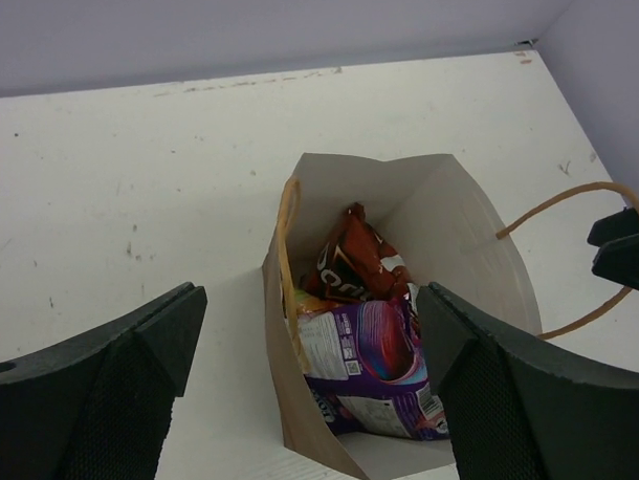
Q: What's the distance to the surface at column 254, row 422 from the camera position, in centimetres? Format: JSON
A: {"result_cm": 44.5}
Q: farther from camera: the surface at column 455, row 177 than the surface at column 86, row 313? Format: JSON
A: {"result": false}
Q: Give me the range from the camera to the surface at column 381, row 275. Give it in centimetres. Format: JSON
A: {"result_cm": 34.7}
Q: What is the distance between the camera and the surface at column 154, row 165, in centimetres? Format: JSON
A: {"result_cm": 52.2}
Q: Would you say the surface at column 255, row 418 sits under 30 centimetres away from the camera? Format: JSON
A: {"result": false}
